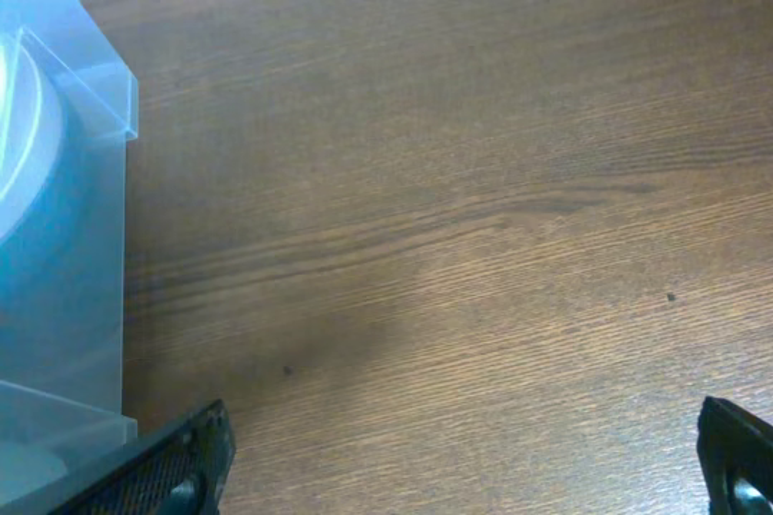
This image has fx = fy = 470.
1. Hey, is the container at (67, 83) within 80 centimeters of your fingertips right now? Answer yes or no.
yes
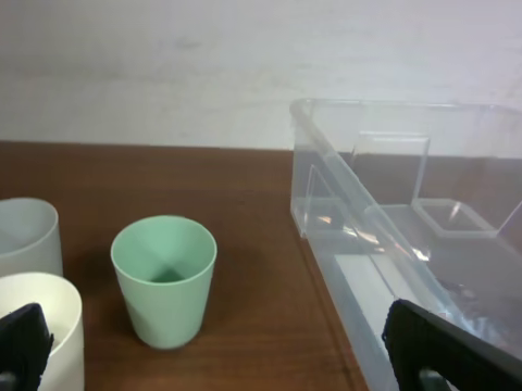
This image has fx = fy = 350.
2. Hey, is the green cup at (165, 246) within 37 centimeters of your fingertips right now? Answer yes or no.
yes
